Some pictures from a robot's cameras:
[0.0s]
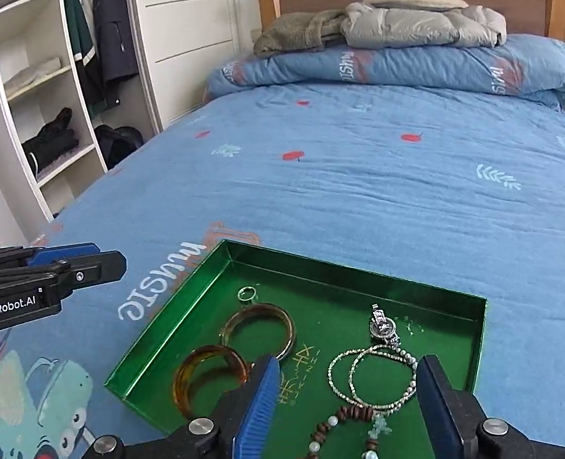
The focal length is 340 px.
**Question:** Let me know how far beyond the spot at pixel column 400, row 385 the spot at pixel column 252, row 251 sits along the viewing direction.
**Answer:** 5.6 inches.

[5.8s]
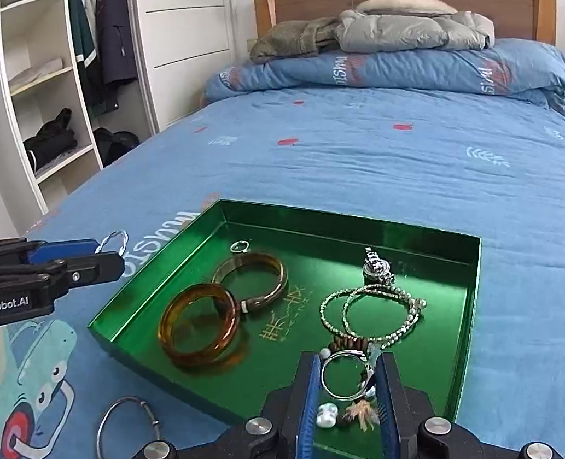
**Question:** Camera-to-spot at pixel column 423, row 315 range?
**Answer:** 9.8 inches.

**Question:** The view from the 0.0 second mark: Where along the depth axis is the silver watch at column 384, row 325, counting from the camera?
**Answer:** 11.0 inches.

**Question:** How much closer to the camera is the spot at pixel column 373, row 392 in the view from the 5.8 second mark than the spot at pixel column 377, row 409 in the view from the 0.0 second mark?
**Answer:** 1.5 inches.

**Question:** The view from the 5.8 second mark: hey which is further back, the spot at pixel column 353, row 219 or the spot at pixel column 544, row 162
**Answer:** The spot at pixel column 544, row 162.

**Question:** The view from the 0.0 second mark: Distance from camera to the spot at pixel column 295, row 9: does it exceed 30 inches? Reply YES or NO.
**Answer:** YES.

